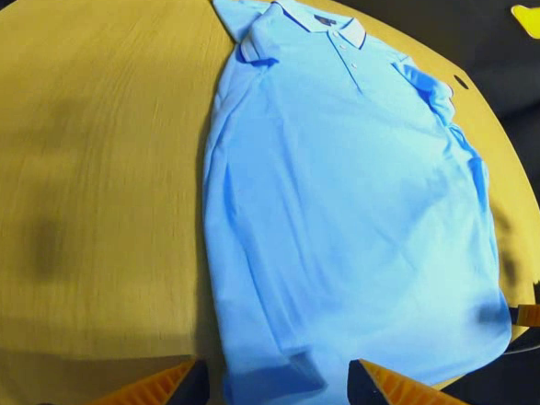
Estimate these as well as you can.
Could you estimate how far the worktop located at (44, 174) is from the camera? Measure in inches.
That's 5.1 in.

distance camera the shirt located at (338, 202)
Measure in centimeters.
Its depth is about 20.4 cm.

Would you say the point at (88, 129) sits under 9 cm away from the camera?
no

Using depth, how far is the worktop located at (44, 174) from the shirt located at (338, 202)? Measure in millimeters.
~189 mm

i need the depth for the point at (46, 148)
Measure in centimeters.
Estimated at 13.6 cm.

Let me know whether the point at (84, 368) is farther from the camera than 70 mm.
yes

